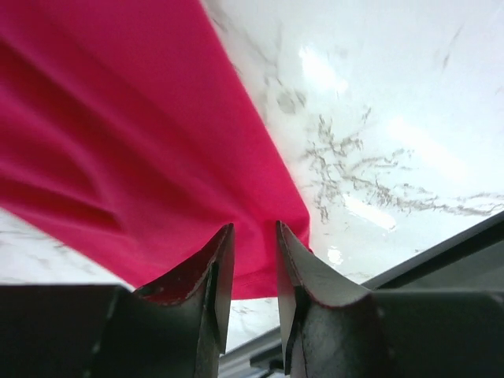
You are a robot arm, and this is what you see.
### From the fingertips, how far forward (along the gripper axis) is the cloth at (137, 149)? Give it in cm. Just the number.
3.8

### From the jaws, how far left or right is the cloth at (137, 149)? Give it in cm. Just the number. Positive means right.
-6.0

